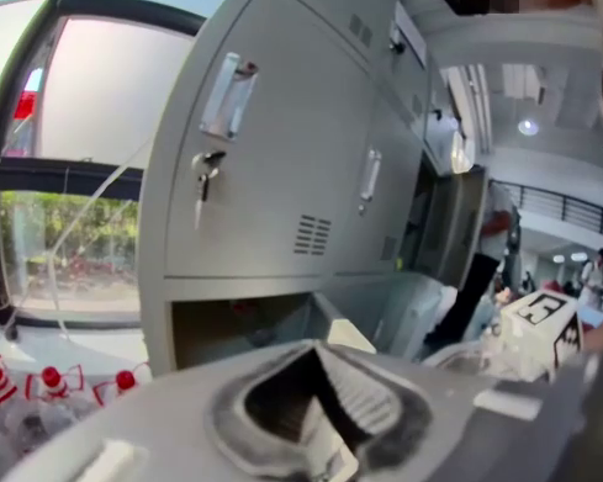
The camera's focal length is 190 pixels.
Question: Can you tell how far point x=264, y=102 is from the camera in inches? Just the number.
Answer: 8.0

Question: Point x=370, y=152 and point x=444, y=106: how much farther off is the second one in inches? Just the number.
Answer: 9.2

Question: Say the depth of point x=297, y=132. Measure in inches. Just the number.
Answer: 9.5

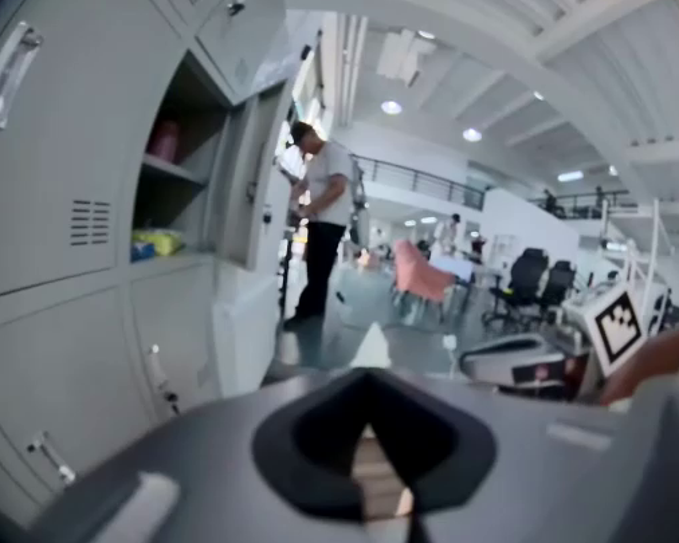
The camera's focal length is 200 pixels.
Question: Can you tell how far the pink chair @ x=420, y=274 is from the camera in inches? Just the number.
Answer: 83.2

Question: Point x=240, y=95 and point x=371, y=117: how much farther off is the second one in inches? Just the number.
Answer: 180.0

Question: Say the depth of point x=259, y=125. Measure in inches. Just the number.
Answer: 14.9

